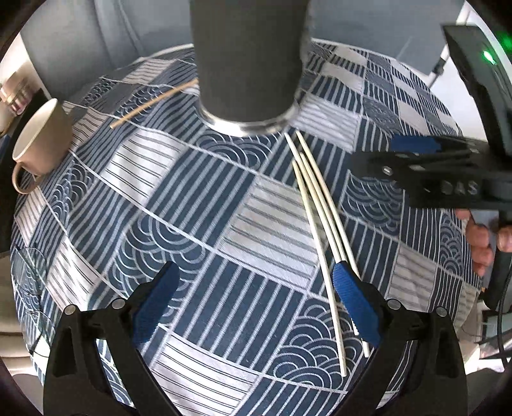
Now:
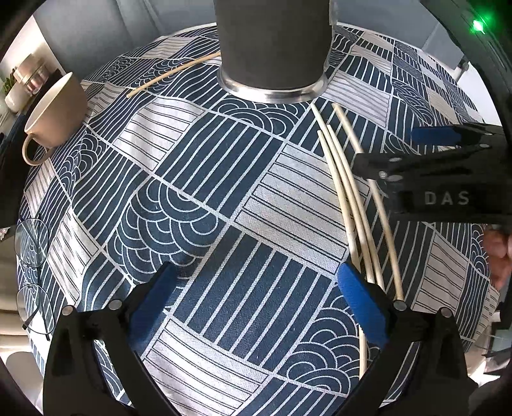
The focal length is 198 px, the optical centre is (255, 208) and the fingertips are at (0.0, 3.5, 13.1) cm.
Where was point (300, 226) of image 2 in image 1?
[274, 251]
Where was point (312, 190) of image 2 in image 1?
[284, 219]
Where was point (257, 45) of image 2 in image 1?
[233, 79]
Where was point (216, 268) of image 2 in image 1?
[205, 290]
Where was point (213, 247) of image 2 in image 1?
[202, 272]
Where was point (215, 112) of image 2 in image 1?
[195, 147]
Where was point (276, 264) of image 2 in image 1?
[256, 284]
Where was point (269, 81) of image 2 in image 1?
[244, 113]
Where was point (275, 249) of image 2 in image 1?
[254, 272]
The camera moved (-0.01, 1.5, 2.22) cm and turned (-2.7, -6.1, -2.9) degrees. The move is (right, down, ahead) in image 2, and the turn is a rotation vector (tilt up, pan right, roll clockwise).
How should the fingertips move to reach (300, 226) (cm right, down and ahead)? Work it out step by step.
In image 1: (274, 251)
Lens distortion: small
Corrected for the turn = (274, 251) rotated by (2.7, 6.1, 2.9) degrees = (293, 243)
Parallax in y = 243 - 226 = 17 px
Pixels from centre = 243 - 208 = 35 px
Depth = (focal length * move down - pixels from centre * move ahead) / parallax = (198 * 1.5 - 35 * 2.22) / 17 = (297 - 77.7) / 17 = 219.3 / 17 = 12.9 cm
Right of the camera = (x - centre x) * depth / focal length = (300 - 255) * 12.9 / 198 = 2.9 cm
Down from the camera = (y - centre y) * depth / focal length = (226 - 208) * 12.9 / 198 = 1.2 cm
From the fingertips = (right, down, depth) - fingertips = (2.9, 1.2, 12.9) - (0.0, 3.5, 13.1) = (2.9, -2.3, -0.2) cm
Between the fingers? no
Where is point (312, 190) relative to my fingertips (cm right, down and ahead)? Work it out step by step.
In image 1: (284, 219)
Lens distortion: small
Corrected for the turn = (284, 219) rotated by (2.7, 6.1, 2.9) degrees = (306, 212)
Parallax in y = 212 - 190 = 22 px
Pixels from centre = 212 - 208 = 4 px
Depth = (focal length * move down - pixels from centre * move ahead) / parallax = (198 * 1.5 - 4 * 2.22) / 22 = (297 - 8.88) / 22 = 288.12 / 22 = 13.1 cm
Right of the camera ~ 3.9 cm
Down from the camera ~ -1.3 cm
From the fingertips = (right, down, depth) - fingertips = (3.9, -1.3, 13.1) - (0.0, 3.5, 13.1) = (3.9, -4.8, 0.0) cm
Between the fingers? no
